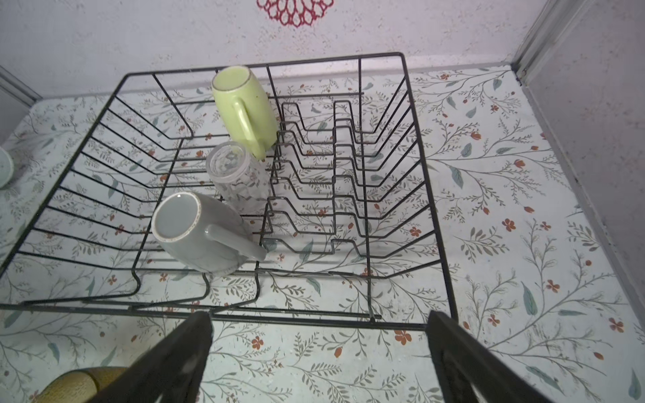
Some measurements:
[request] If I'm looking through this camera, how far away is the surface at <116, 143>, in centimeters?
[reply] About 48.0 centimeters.
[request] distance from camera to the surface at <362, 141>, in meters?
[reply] About 0.409 meters.
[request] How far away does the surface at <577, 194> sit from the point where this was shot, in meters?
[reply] About 0.373 meters.
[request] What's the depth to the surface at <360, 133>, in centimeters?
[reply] About 41.5 centimeters.
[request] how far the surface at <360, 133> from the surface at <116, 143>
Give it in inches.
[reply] About 20.2 inches.
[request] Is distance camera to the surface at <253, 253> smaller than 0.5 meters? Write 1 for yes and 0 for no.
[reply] 1
